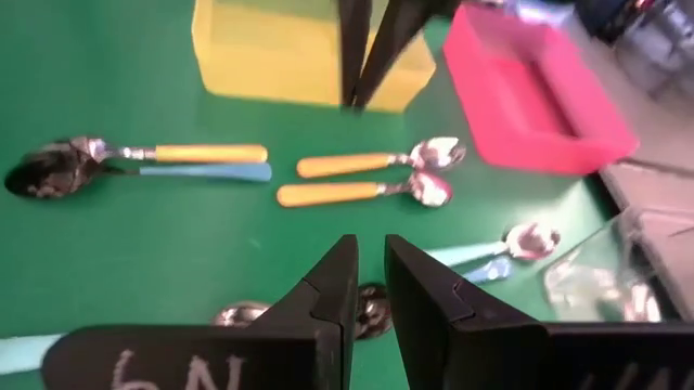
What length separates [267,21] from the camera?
18.08 inches

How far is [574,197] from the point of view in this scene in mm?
440

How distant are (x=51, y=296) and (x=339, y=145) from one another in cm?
26.9

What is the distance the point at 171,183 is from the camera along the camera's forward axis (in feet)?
0.992

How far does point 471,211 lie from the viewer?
38.0 centimetres

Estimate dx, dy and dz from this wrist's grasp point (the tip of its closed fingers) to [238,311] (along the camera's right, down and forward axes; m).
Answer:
(-0.088, 0.068, 0.146)

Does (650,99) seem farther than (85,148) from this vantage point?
Yes

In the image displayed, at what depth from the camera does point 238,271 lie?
0.278 m

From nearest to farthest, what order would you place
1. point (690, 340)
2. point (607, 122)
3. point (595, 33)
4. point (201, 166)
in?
1. point (690, 340)
2. point (201, 166)
3. point (607, 122)
4. point (595, 33)

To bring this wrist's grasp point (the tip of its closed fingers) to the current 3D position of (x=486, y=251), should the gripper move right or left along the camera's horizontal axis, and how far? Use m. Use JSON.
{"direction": "right", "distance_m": 0.128}

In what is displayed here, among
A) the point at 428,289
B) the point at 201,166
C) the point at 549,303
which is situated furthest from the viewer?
the point at 549,303

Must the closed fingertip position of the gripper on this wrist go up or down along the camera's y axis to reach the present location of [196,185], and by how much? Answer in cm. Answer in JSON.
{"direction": "up", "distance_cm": 2.4}

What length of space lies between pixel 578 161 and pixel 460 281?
0.441m

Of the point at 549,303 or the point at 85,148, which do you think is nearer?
the point at 85,148

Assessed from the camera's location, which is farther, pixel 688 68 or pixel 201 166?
pixel 688 68

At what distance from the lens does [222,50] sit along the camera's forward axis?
0.323m

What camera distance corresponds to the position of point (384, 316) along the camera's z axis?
0.902 feet

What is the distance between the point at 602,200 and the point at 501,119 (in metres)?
0.192

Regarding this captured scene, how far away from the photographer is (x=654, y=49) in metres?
2.932

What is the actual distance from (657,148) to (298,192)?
280.8 centimetres

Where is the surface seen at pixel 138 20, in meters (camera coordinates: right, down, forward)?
(-0.238, -0.198, 0.401)

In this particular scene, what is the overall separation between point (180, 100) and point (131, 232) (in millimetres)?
149

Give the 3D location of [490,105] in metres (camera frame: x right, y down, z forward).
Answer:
(0.172, -0.103, 0.415)

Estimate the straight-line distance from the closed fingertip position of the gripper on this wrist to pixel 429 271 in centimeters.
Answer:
3.1

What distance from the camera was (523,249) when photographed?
0.361 meters

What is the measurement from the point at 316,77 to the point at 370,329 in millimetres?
249

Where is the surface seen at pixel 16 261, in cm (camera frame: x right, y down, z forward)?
(-22.6, 4.8, 24.0)
